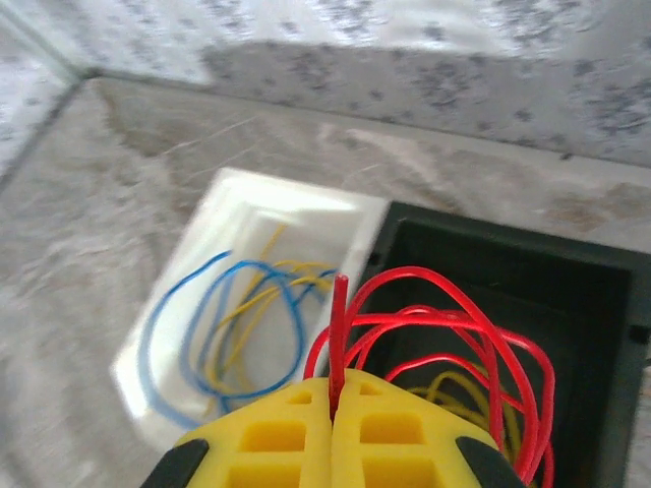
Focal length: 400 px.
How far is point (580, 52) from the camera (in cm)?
21.8
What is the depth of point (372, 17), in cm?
26.0
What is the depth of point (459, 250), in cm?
21.0
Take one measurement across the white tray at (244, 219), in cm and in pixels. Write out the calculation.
Physical span ≈ 18.4 cm
Edges: (166, 448), (310, 185)
Span in the image = √((310 − 166)² + (448 − 185)²) = 300 px
